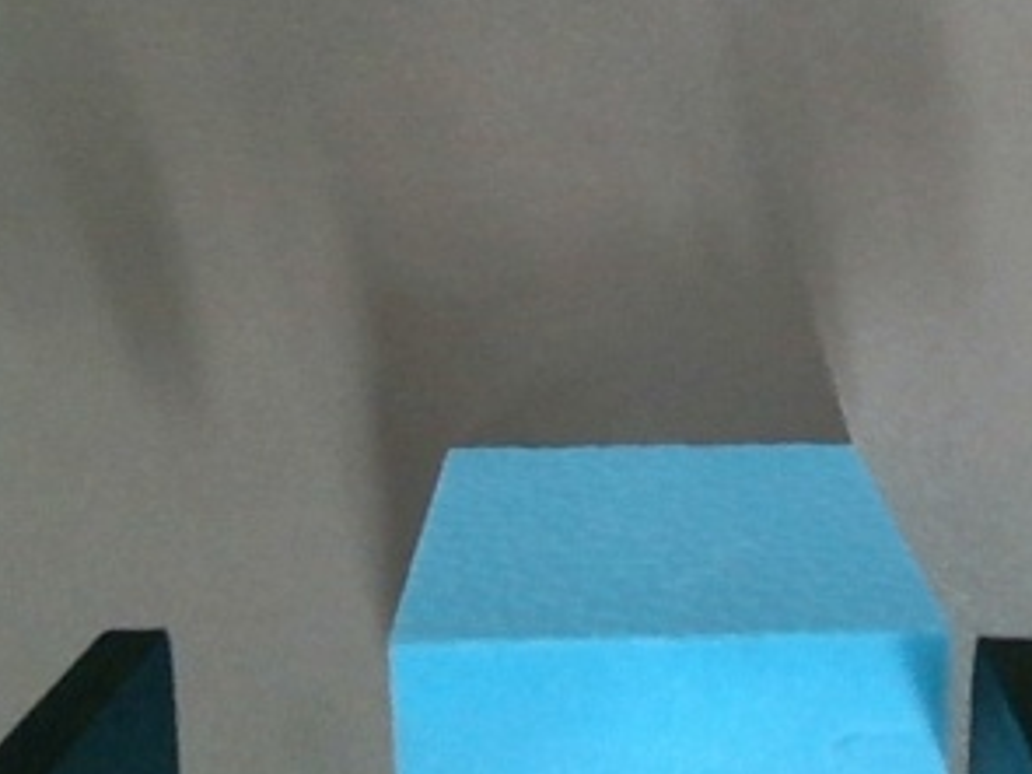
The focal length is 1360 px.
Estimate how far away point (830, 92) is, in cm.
19.3
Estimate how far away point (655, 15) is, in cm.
19.1
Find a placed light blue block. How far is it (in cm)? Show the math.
Position in the image: (673, 653)
Edge pixels: (397, 740), (942, 740)
Apparent span = 942 - 397 = 545 px
Physical span ≈ 5.8 cm
Depth = focal length · physical span / apparent span = 1360 · 5.8 / 545 = 14.5 cm
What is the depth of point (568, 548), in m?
0.166
